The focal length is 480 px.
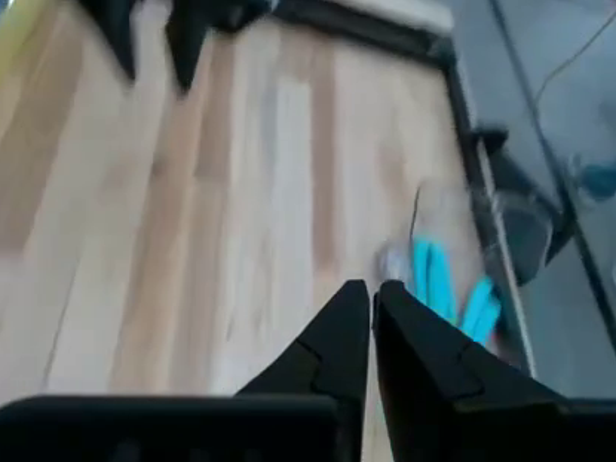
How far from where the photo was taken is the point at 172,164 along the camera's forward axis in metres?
0.51

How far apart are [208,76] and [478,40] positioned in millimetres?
2302

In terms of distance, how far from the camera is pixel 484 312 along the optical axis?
0.53 meters

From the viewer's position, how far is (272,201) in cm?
53.0

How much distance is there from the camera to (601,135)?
2.45m

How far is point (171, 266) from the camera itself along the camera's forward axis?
45.6 centimetres

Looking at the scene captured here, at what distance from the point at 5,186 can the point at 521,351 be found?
54.6 centimetres

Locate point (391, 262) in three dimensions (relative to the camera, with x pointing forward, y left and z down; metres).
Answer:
(0.532, -0.093, 0.034)

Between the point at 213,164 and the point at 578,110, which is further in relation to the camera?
the point at 578,110

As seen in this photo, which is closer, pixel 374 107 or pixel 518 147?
pixel 374 107

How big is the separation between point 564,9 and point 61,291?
3570 millimetres

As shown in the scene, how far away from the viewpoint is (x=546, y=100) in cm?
243.1

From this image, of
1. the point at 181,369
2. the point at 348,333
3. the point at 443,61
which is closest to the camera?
the point at 348,333

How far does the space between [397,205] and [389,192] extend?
0.063 feet

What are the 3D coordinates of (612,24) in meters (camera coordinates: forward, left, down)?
(3.181, -2.092, -1.418)

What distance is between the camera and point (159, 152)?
51.1 cm

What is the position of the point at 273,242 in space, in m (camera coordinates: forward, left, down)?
(0.506, 0.035, 0.012)

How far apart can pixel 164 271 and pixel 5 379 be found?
146 millimetres

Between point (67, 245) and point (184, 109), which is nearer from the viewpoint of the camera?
point (67, 245)

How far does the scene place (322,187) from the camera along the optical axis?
563mm

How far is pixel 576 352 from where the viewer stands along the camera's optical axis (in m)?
1.70

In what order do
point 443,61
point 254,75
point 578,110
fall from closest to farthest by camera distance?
1. point 254,75
2. point 443,61
3. point 578,110

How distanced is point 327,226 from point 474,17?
2.52 metres
